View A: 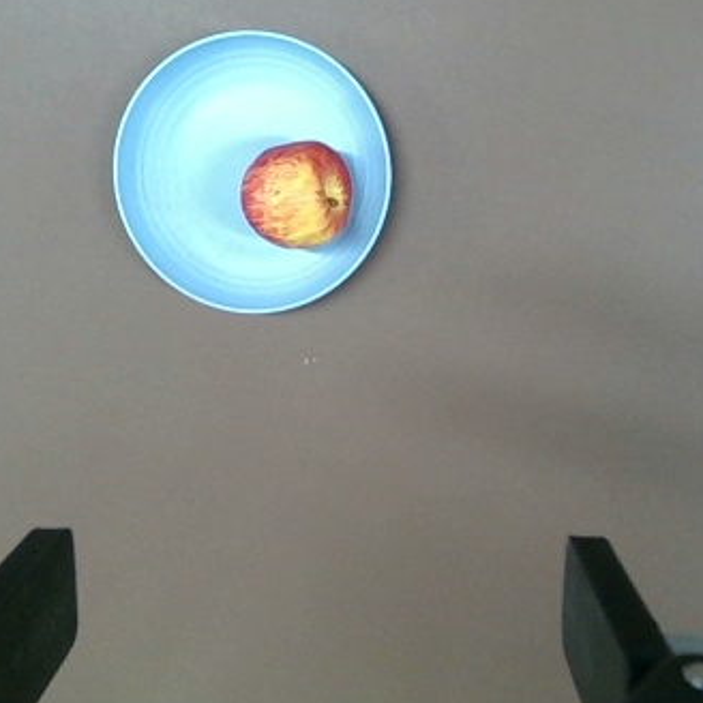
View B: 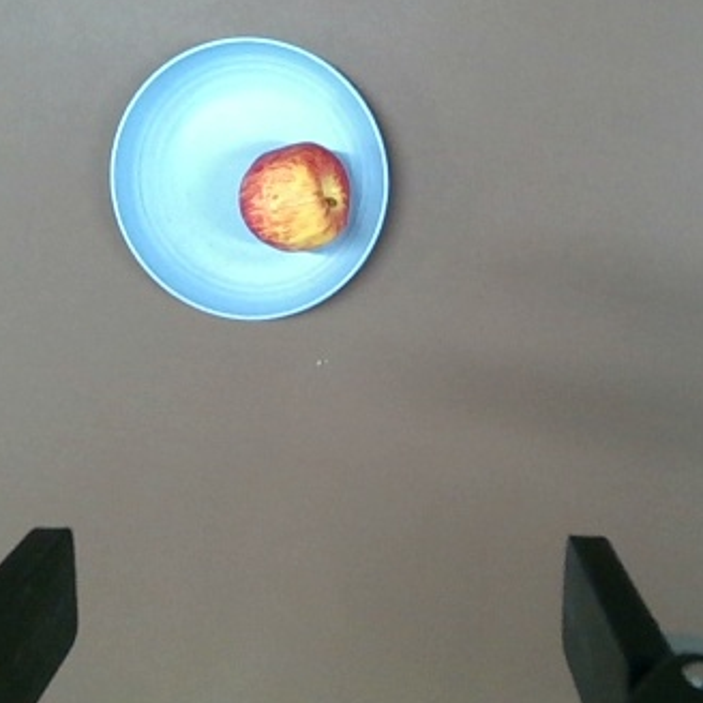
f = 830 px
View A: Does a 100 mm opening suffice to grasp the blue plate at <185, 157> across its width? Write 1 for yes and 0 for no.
0
